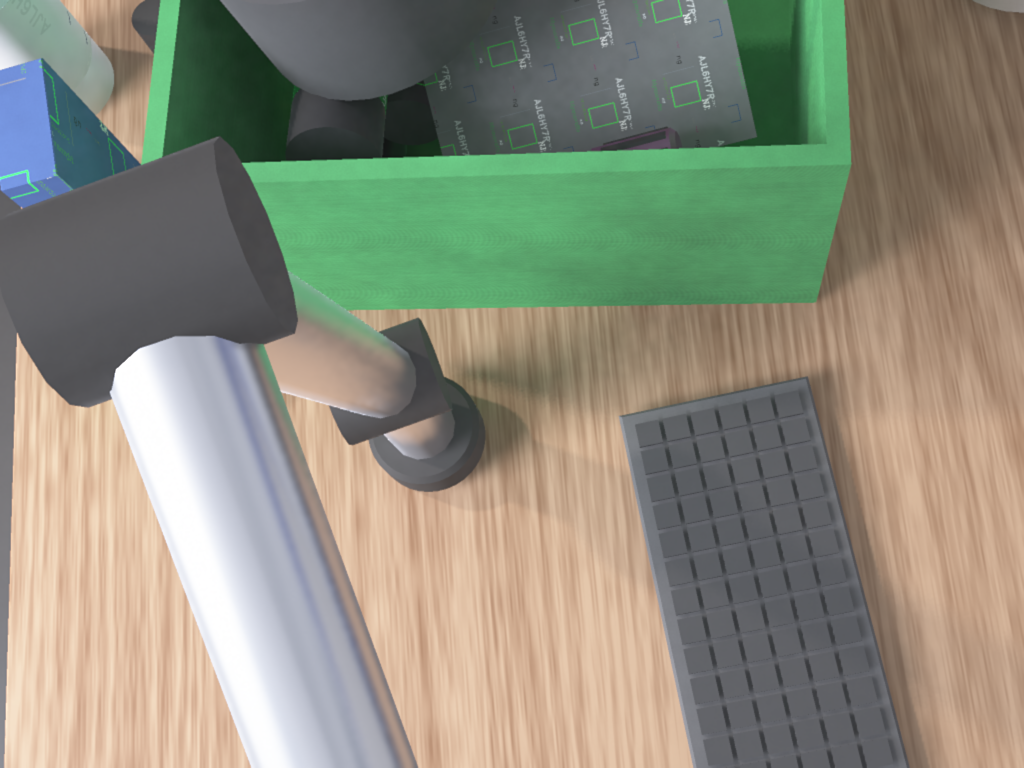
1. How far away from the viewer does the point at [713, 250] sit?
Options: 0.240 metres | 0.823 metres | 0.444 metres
0.823 metres
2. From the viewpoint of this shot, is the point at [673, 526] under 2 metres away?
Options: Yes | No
Yes
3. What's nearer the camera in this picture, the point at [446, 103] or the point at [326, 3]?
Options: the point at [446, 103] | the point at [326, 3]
the point at [326, 3]
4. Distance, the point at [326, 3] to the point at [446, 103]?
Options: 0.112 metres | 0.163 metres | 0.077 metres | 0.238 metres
0.163 metres
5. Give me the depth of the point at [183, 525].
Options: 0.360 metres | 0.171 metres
0.360 metres
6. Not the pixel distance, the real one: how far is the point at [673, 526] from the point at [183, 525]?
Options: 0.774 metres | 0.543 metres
0.543 metres
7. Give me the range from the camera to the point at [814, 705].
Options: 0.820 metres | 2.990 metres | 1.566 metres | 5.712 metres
0.820 metres
